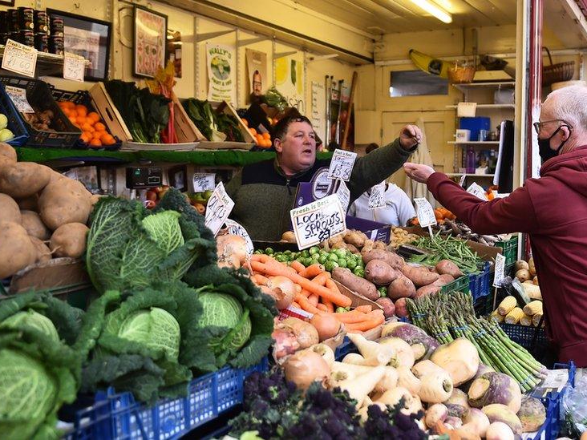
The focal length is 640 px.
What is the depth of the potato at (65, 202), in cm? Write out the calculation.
Edges: (57, 174), (57, 228)
Actual size ≈ 15.8 cm
Size in pixels = 228 − 174 = 54 px
Distance = focal length × actual size / size in pixels = 640 × 15.8 / 54 = 187.3 cm
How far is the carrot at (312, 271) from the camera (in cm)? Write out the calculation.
Edges: (303, 276), (321, 265)
Actual size ≈ 10.4 cm
Size in pixels = √((321 − 303)² + (276 − 265)²) = 21 px
Distance = focal length × actual size / size in pixels = 640 × 10.4 / 21 = 317.0 cm
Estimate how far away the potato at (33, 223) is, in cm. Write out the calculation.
Edges: (23, 209), (44, 240)
Actual size ≈ 10.7 cm
Size in pixels = √((44 − 23)² + (240 − 209)²) = 37 px
Distance = focal length × actual size / size in pixels = 640 × 10.7 / 37 = 185.1 cm
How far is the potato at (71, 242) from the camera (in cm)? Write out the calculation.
Edges: (49, 240), (86, 240)
Actual size ≈ 10.3 cm
Size in pixels = 86 − 49 = 37 px
Distance = focal length × actual size / size in pixels = 640 × 10.3 / 37 = 178.2 cm
